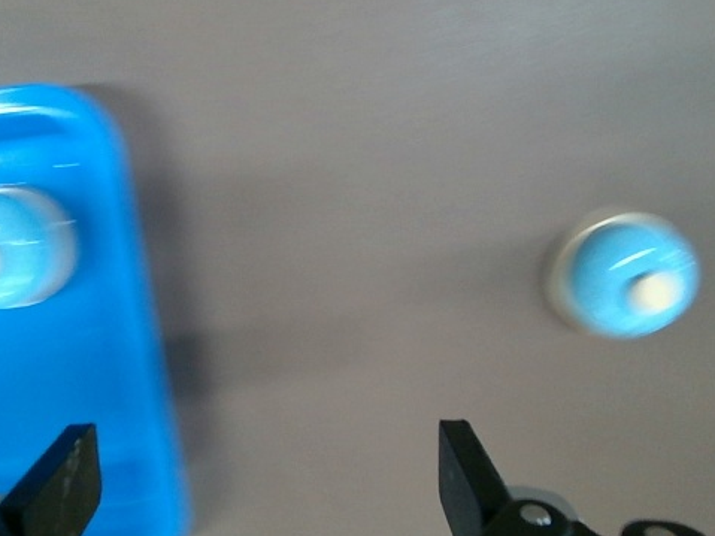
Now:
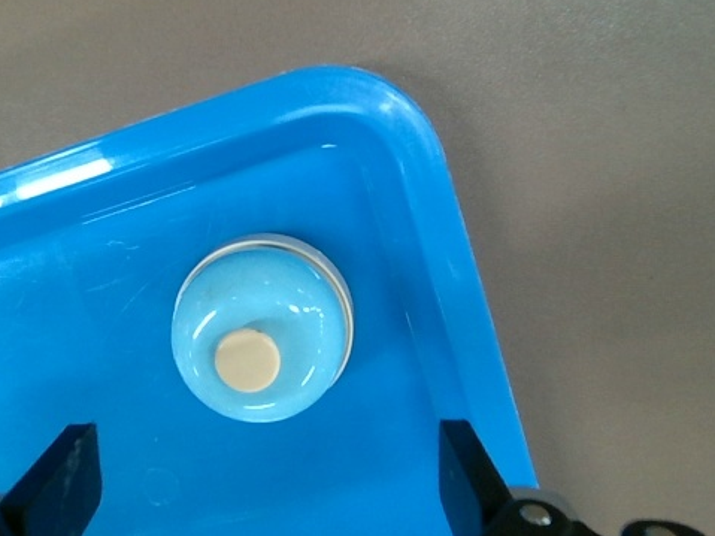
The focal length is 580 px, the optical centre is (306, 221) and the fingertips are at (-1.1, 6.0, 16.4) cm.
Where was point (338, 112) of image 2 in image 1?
[53, 115]
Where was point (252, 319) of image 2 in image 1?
out of view
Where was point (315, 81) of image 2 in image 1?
[40, 92]
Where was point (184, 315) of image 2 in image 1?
out of view
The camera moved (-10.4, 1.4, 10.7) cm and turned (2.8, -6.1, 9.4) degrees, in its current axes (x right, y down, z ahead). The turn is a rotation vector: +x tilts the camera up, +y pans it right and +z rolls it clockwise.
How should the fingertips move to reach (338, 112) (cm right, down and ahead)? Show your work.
Match in image 1: (53, 115)
Lens distortion: small
With the camera's turn undone = (53, 115) rotated by (-2.8, 6.1, -9.4) degrees = (114, 183)
Parallax in x = 114 − 338 = -224 px
Pixels from centre = 114 − 306 = -192 px
Depth = (focal length × move right − pixels from centre × move ahead) ÷ parallax = (580 × (-10.4) − (-192) × 10.7) ÷ (-224) = (-6032 − (-2054.4)) ÷ (-224) = -3977.6 ÷ (-224) = 17.8 cm
Right of the camera = (x − centre x) × depth ÷ focal length = (338 − 306) × 17.8 ÷ 580 = 1.0 cm
Down from the camera = (y − centre y) × depth ÷ focal length = (112 − 221) × 17.8 ÷ 580 = -3.3 cm
From the fingertips = (right, down, depth) − fingertips = (1.0, -3.3, 17.8) − (-1.1, 6.0, 16.4) = (2.1, -9.3, 1.4) cm
Would closing now pinch that exact spot? no
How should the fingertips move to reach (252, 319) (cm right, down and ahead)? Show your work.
Match in image 1: out of view, so can't triangulate
Depth ≈ 17.8 cm
Right of the camera = (x − centre x) × depth ÷ focal length = (252 − 306) × 17.8 ÷ 580 = -1.7 cm
Down from the camera = (y − centre y) × depth ÷ focal length = (319 − 221) × 17.8 ÷ 580 = 3.0 cm
From the fingertips = (right, down, depth) − fingertips = (-1.7, 3.0, 17.8) − (-1.1, 6.0, 16.4) = (-0.6, -3.0, 1.4) cm
Would closing now pinch that exact spot? no
